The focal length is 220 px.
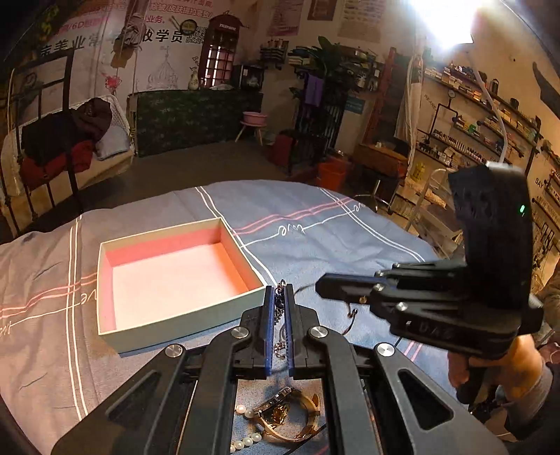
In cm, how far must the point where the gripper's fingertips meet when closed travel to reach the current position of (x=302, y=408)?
15.1

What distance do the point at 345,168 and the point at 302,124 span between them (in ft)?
2.335

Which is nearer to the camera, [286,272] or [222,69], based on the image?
[286,272]

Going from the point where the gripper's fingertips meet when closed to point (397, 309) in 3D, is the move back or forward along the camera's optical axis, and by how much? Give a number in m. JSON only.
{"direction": "back", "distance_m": 0.029}

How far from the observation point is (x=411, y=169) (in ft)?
6.786

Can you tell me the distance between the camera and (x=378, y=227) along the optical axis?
1.630ft

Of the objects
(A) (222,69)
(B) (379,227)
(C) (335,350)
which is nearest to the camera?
(C) (335,350)

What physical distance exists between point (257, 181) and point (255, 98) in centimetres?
291.5

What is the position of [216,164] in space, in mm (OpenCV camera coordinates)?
(-638, -720, 2011)

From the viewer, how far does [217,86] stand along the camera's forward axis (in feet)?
7.598

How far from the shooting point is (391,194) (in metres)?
2.115

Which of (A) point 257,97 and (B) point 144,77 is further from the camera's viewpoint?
(A) point 257,97

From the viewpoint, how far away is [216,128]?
8.244ft

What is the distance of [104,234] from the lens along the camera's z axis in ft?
1.012

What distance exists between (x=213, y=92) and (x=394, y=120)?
7.231 feet

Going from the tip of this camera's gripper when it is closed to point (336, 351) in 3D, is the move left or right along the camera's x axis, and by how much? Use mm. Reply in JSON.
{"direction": "right", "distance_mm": 20}

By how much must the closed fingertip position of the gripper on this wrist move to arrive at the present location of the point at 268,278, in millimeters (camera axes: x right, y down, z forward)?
(-17, 28, 185)

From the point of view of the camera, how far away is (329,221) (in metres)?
0.480

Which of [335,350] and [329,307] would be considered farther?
[329,307]

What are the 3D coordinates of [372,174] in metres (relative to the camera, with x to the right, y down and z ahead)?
(0.980, -0.648, 2.065)

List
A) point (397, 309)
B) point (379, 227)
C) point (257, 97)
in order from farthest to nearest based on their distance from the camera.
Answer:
point (257, 97) > point (379, 227) > point (397, 309)

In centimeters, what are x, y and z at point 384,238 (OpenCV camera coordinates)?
(24.8, 0.6, 46.4)

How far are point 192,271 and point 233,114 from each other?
292.9 centimetres

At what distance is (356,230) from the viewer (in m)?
0.477

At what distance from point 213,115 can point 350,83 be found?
174.9cm

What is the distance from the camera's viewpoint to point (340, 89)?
2082 millimetres

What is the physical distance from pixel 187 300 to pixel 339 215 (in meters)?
0.392
